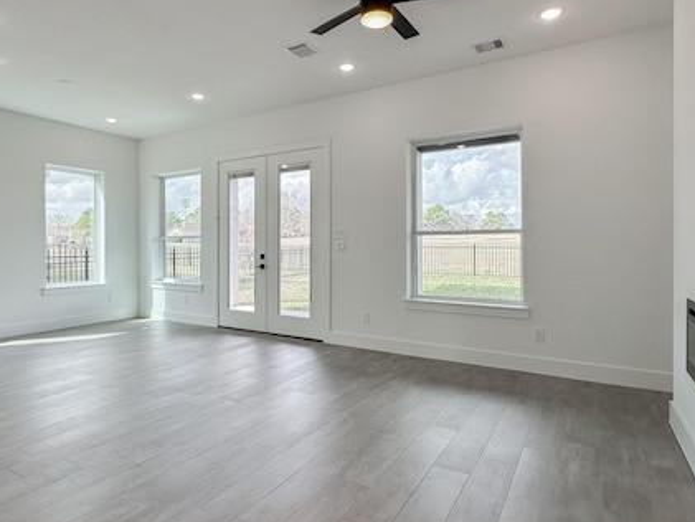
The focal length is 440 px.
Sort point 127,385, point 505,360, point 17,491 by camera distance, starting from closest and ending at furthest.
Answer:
point 17,491, point 127,385, point 505,360

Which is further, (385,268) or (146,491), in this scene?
(385,268)

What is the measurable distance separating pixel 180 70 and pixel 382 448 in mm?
3832

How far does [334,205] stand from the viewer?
5211 millimetres

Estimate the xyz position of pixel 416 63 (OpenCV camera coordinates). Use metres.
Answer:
(0.65, -1.91, 4.26)

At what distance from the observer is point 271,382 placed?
3789 millimetres

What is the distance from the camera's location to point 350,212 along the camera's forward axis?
5103 mm

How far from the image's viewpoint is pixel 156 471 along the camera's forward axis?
89.5 inches

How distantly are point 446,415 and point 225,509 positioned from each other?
1697 millimetres

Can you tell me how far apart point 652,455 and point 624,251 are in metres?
1.80

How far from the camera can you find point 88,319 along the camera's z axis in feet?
20.9

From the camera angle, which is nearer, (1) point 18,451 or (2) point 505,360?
(1) point 18,451

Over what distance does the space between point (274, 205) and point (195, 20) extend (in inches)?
106

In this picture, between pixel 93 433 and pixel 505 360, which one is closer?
pixel 93 433

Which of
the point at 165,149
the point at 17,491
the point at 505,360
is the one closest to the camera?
the point at 17,491

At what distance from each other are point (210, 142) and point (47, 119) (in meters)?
2.21

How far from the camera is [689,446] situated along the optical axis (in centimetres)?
257

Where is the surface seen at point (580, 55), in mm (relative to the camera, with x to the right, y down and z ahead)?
(2008, -1799, 3951)

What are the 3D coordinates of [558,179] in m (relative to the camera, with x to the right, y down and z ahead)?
(1.88, -0.74, 4.09)

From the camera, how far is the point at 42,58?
382 centimetres

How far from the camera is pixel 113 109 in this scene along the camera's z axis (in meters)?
5.39

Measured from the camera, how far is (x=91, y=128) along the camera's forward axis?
623 cm

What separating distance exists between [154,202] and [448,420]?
581 centimetres
